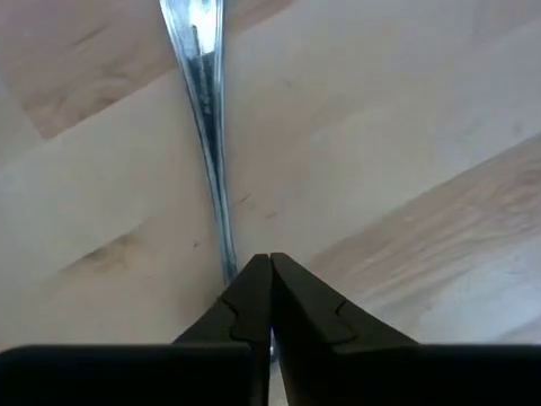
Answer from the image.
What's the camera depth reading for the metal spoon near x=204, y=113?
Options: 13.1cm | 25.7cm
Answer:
13.1cm
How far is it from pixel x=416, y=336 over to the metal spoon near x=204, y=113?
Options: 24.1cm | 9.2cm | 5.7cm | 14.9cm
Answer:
14.9cm
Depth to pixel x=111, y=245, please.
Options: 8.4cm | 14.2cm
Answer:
14.2cm
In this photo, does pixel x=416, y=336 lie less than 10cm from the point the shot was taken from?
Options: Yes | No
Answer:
No
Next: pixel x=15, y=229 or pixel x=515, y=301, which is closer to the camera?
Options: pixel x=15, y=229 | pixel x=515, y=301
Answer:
pixel x=15, y=229
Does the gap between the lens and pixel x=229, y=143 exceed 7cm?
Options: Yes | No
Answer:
Yes
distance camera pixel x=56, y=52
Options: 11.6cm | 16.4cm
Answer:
11.6cm
